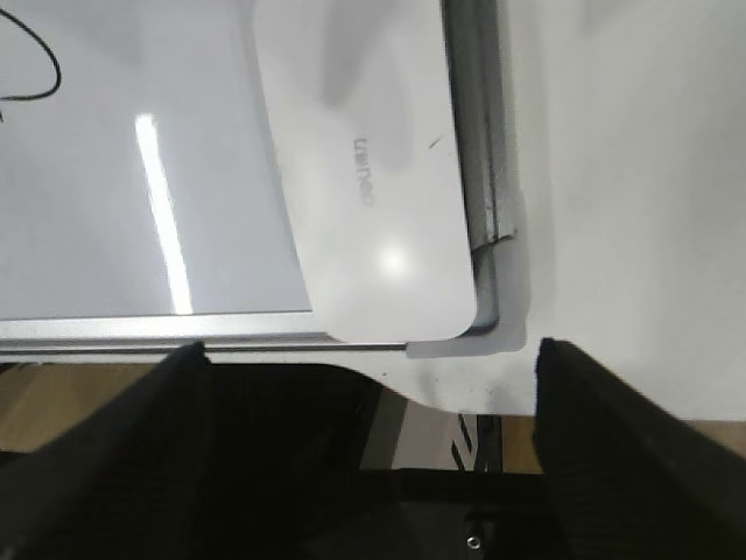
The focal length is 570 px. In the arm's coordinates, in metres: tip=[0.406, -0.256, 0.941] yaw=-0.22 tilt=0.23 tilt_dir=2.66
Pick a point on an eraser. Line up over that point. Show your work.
Eraser: at (373, 174)
Spot straight below the gripper: (420, 243)
Offset right in the picture ≈ -0.018 m
Offset up in the picture ≈ 0.024 m
Picture right, in the arm's axes = (cos(yaw), sin(yaw)) = (cos(-0.22), sin(-0.22)) = (0.976, -0.218)
Picture up, in the arm's axes = (-sin(yaw), cos(yaw)) = (0.218, 0.976)
Move = offset right × picture right + offset up × picture up = -0.018 × (0.976, -0.218) + 0.024 × (0.218, 0.976) = (-0.012, 0.027) m
New position = tip + move = (0.406, -0.256) + (-0.012, 0.027) = (0.394, -0.229) m
Distance to move = √((-0.012)² + 0.027²) = 0.030 m
Lined up before the move (within 0.02 m)? 0.030 ≥ 0.02, so no
